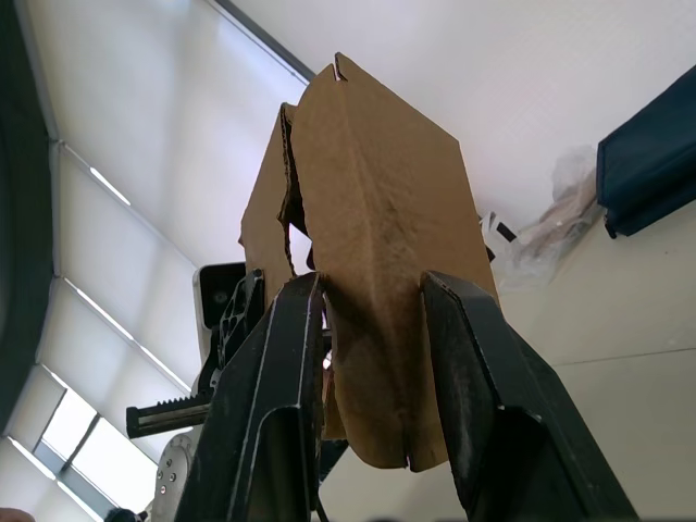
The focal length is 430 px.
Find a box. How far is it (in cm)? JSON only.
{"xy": [361, 171], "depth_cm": 10.6}
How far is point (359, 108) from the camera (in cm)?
11.8
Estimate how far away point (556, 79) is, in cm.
72.5
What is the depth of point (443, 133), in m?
0.168
